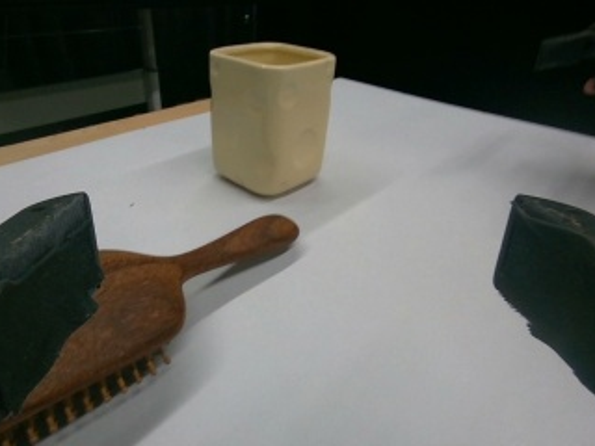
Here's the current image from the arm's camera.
Exceeds 5.7 cm in width: the cream-coloured square cup at (270, 77)? Answer in JSON.
Answer: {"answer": true}
Between the cream-coloured square cup at (270, 77) and the handle at (268, 235), what's the distance? Use centimeters. Answer in JSON.
Answer: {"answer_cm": 11.5}
